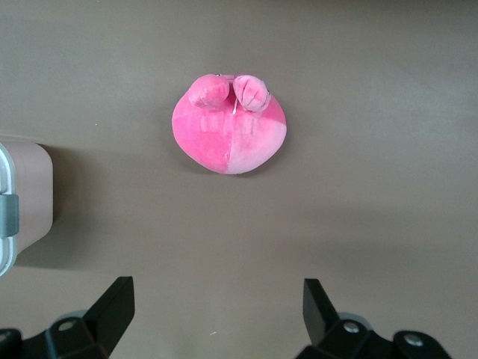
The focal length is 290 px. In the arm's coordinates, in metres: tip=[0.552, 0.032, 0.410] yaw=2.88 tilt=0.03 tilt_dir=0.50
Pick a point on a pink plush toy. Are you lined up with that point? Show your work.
Pink plush toy: pixel (229, 127)
Where the gripper would land: (237, 182)
Error right in the picture ~ -0.007 m
Error up in the picture ~ 0.102 m
Picture right, in the arm's axes = (cos(yaw), sin(yaw)) = (cos(2.88), sin(2.88)) = (-0.966, 0.259)
Picture up, in the arm's axes = (-sin(yaw), cos(yaw)) = (-0.259, -0.966)
Move = error right * picture right + error up * picture up = -0.007 * (-0.966, 0.259) + 0.102 * (-0.259, -0.966) = (-0.020, -0.100) m
New position = tip + move = (0.552, 0.032) + (-0.020, -0.100) = (0.532, -0.068) m
Length of the move = sqrt((-0.020)**2 + (-0.100)**2) = 0.102 m
Lined up (within 0.02 m)? 0.102 >= 0.02, so no
